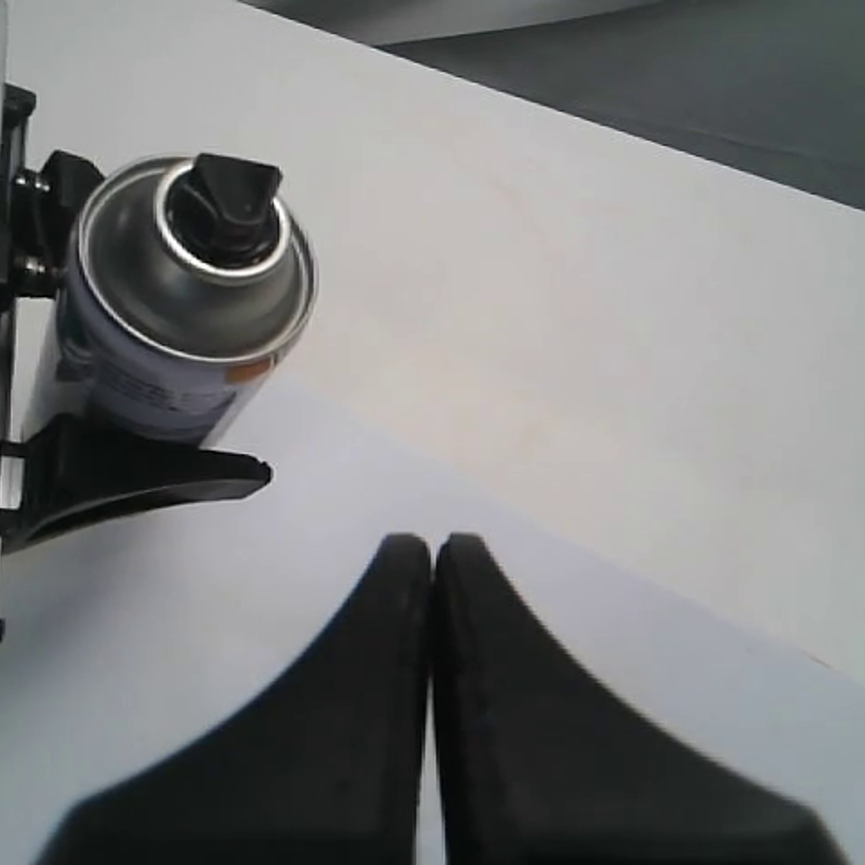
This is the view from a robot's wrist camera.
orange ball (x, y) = No orange ball visible
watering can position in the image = No watering can in view
